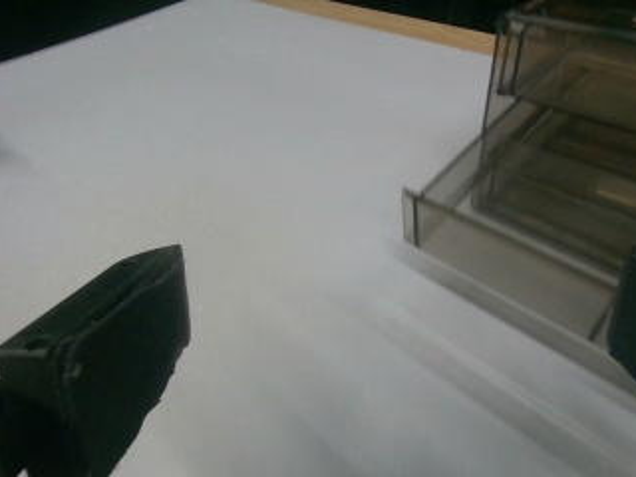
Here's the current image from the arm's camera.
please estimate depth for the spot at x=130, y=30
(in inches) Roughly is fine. 21 in
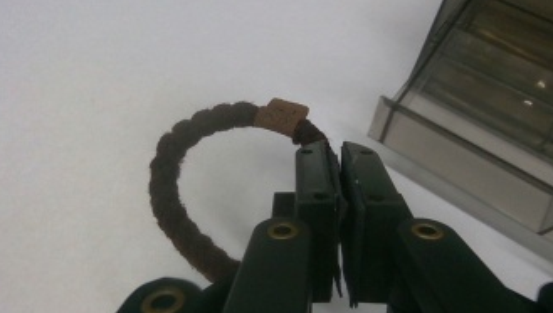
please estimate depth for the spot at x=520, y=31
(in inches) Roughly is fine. 6 in
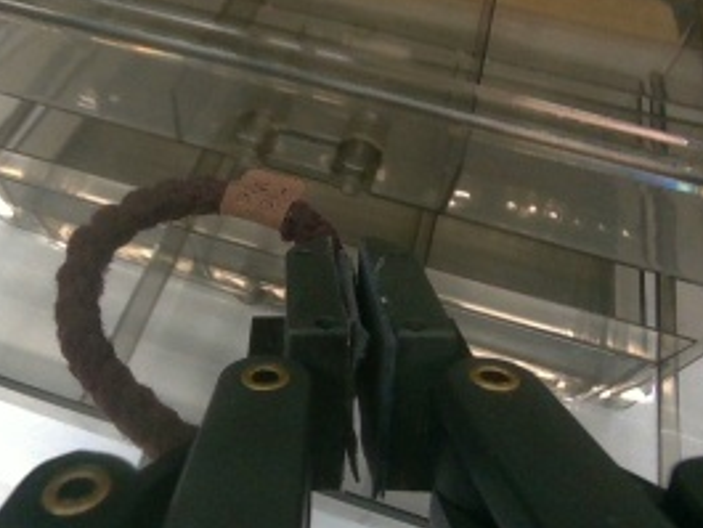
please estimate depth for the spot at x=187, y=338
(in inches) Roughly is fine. 8 in
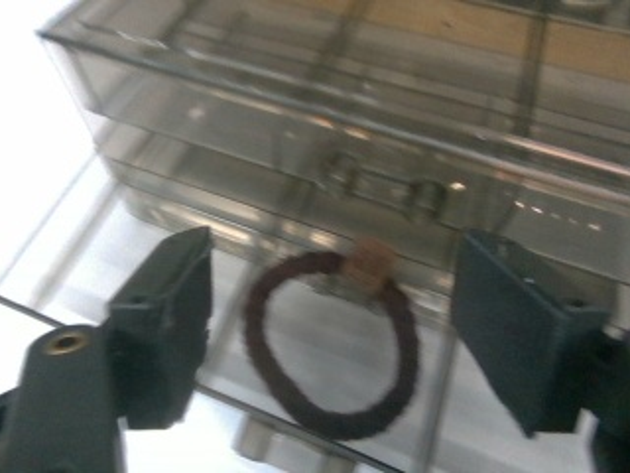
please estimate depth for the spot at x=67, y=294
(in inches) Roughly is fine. 8 in
